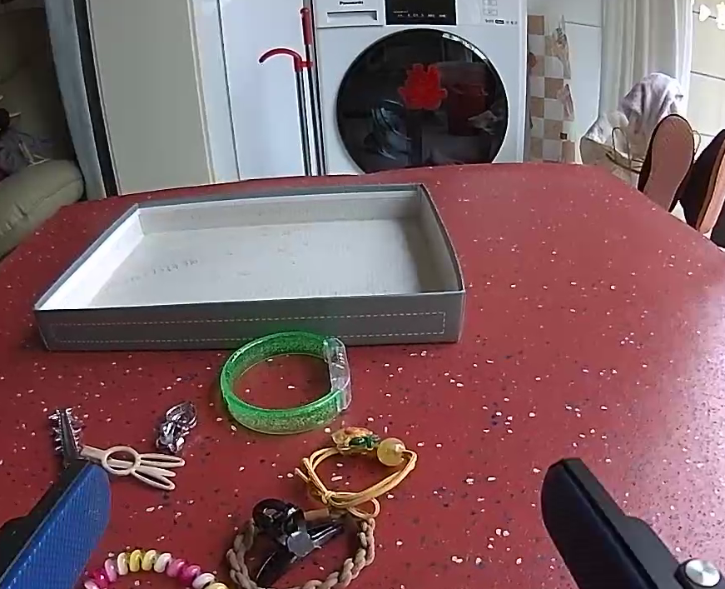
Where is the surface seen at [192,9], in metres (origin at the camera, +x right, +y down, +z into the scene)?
(-0.369, -0.650, 0.985)

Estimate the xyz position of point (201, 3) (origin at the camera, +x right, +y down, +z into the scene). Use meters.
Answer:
(-0.378, -0.716, 1.062)

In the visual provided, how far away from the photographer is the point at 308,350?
30.8 centimetres

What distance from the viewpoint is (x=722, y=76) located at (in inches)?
50.96

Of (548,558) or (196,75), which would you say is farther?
(196,75)

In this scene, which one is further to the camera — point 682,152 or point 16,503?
point 682,152

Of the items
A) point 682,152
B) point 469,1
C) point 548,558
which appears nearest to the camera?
point 548,558

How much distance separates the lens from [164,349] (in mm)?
316

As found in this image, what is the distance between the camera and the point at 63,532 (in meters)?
0.077

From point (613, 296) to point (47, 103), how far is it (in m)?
1.607

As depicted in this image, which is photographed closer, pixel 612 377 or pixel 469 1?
pixel 612 377

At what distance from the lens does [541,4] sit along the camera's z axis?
1.352 m

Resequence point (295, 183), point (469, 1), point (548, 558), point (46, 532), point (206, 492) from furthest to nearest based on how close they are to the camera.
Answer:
point (469, 1)
point (295, 183)
point (206, 492)
point (548, 558)
point (46, 532)

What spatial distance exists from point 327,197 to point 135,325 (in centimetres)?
23.7

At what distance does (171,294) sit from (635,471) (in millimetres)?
334

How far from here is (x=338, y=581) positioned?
17.4 centimetres

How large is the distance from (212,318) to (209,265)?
0.122m

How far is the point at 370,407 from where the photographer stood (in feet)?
0.884

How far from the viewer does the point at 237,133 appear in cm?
144.5

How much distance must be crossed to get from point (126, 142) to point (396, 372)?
1.109m

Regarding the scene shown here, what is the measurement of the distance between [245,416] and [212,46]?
48.68 inches

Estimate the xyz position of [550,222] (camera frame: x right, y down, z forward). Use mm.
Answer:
(188, -72, 486)

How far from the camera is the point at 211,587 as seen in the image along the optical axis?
168 mm
